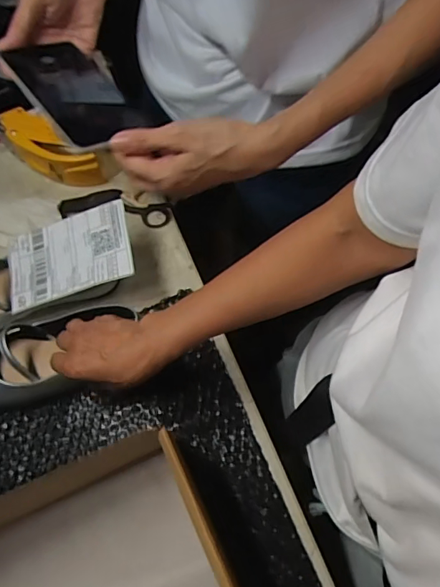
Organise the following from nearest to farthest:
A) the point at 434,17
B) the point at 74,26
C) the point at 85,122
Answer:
the point at 434,17 < the point at 85,122 < the point at 74,26

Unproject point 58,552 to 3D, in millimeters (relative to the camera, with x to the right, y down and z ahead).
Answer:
(-166, 266, 458)

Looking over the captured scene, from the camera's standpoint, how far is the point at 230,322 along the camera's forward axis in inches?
15.38

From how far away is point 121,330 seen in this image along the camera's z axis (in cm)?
42.9

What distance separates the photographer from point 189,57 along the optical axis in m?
0.461

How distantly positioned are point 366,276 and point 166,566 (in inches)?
13.15

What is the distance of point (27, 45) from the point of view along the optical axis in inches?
17.24

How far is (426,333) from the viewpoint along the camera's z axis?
208 mm

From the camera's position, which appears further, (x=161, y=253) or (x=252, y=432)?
(x=161, y=253)

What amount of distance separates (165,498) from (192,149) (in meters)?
0.347

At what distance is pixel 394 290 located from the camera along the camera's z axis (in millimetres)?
333

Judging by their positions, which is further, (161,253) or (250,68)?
(161,253)

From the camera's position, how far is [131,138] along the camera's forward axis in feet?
1.182

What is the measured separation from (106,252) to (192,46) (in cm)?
22.7

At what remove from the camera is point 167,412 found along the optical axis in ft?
1.669

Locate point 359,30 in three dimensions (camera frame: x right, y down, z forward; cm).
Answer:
(12.2, -22.8, 40.1)

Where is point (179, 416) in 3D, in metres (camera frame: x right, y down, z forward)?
(-0.045, 0.139, 0.506)

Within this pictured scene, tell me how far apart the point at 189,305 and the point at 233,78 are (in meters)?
0.226

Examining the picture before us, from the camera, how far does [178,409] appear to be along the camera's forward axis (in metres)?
0.508

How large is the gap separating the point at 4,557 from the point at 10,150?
51.8 centimetres

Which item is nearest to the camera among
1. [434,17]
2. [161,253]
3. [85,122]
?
[434,17]

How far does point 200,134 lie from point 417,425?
24.7 centimetres

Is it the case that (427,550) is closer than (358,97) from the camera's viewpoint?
Yes
